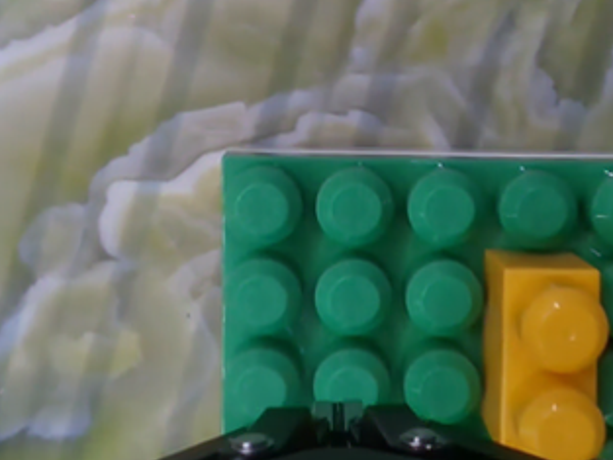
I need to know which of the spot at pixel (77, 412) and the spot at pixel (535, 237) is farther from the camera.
The spot at pixel (77, 412)
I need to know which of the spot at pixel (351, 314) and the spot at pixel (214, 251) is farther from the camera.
The spot at pixel (214, 251)
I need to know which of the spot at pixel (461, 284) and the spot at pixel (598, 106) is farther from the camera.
The spot at pixel (598, 106)
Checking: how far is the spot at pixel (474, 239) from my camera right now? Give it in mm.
310 millimetres
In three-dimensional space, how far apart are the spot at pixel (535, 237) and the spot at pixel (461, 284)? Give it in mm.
30 millimetres
